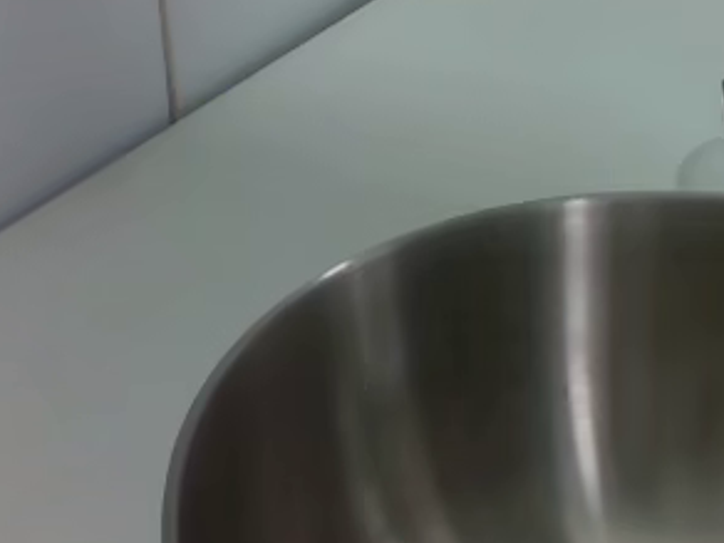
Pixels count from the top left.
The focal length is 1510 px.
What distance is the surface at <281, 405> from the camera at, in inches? Approximately 13.2 inches
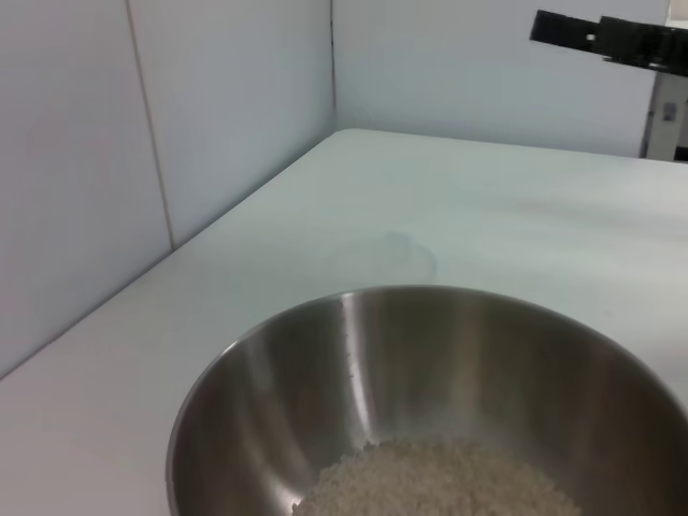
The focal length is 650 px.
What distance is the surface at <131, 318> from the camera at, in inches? Approximately 20.3 inches
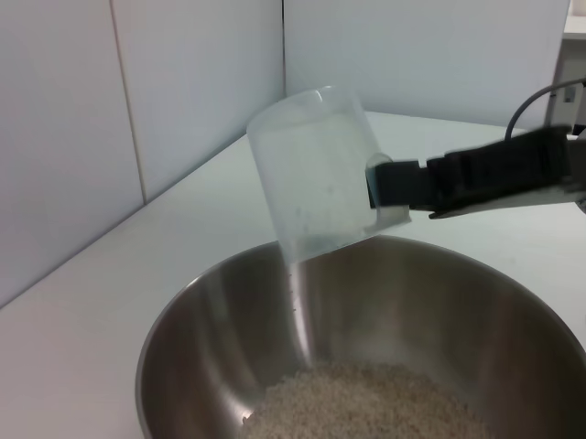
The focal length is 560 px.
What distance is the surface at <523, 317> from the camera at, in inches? Approximately 12.7 inches
